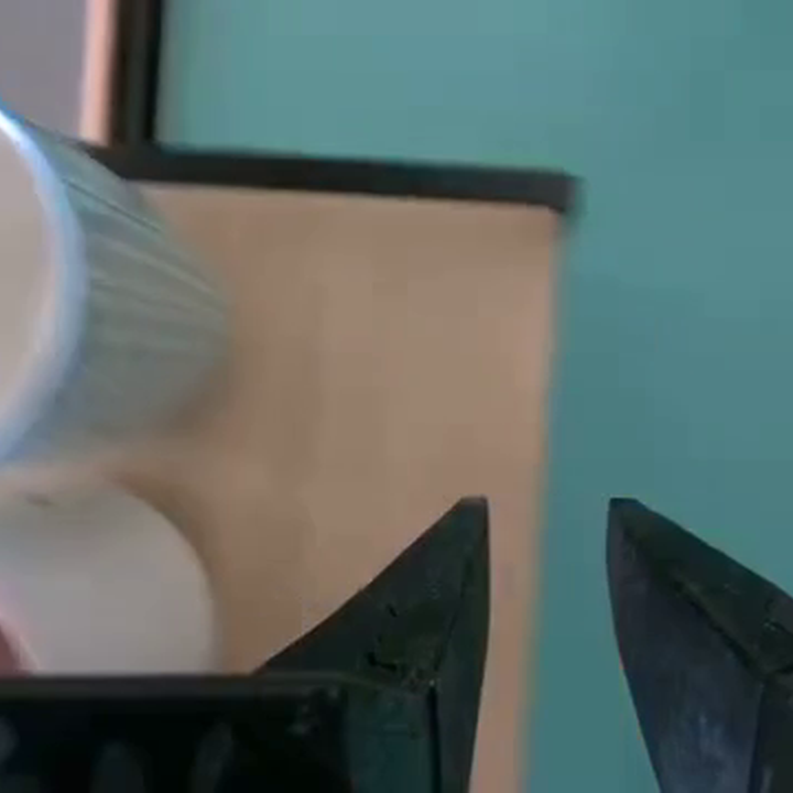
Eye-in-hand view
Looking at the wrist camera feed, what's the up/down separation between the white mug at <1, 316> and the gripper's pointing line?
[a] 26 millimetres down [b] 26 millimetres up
[b]

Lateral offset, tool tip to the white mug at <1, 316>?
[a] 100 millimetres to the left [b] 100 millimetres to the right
[a]

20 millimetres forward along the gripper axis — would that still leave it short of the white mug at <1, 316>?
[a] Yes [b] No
[a]

